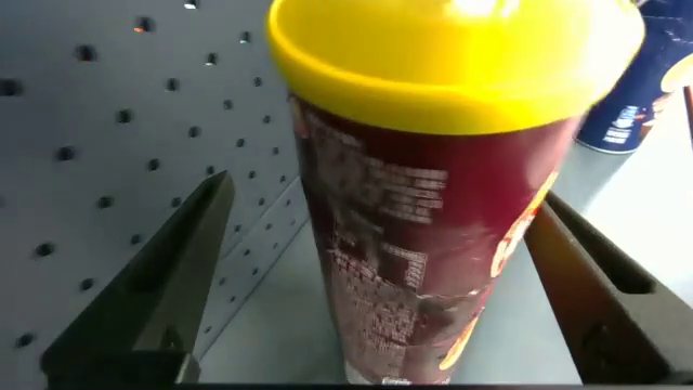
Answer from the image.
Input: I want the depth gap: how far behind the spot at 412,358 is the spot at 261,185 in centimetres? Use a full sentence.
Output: From the camera, the spot at 261,185 is more distant than the spot at 412,358 by 11.3 centimeters.
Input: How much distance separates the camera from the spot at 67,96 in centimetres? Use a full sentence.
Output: Along the camera's viewing axis, the spot at 67,96 is 12.0 centimeters out.
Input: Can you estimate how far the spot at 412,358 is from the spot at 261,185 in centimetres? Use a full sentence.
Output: The Euclidean distance from the spot at 261,185 to the spot at 412,358 measures 15.1 centimeters.
